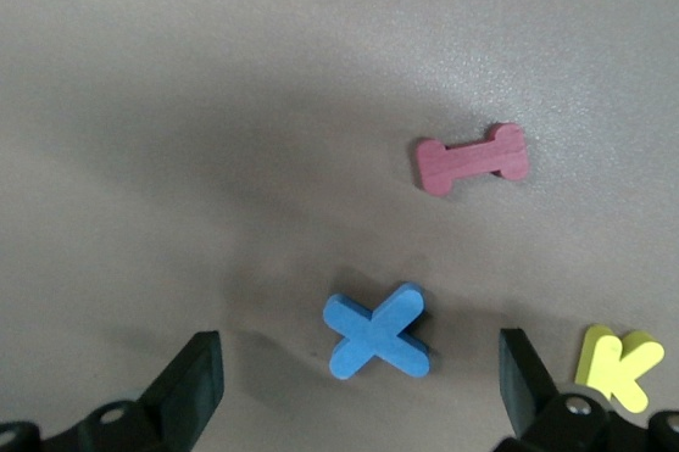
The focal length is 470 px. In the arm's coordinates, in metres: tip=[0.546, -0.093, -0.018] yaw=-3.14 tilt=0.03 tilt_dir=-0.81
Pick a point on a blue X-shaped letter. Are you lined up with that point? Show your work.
Blue X-shaped letter: at (372, 334)
Where the gripper would land: (361, 336)
Error right in the image: about 0.005 m
Error up in the image: about 0.009 m
Image right, in the arm's axes = (cos(yaw), sin(yaw)) = (cos(-3.14), sin(-3.14)) = (-1.000, -0.002)
Image up, in the arm's axes = (-sin(yaw), cos(yaw)) = (0.002, -1.000)
Move = error right * image right + error up * image up = 0.005 * (-1.000, -0.002) + 0.009 * (0.002, -1.000) = (-0.005, -0.009) m
Goal = tip + move = (0.546, -0.093) + (-0.005, -0.009) = (0.541, -0.102) m
Length of the move = sqrt((-0.005)^2 + (-0.009)^2) = 0.010 m
Lined up (within 0.02 m)? 0.010 < 0.02, so yes
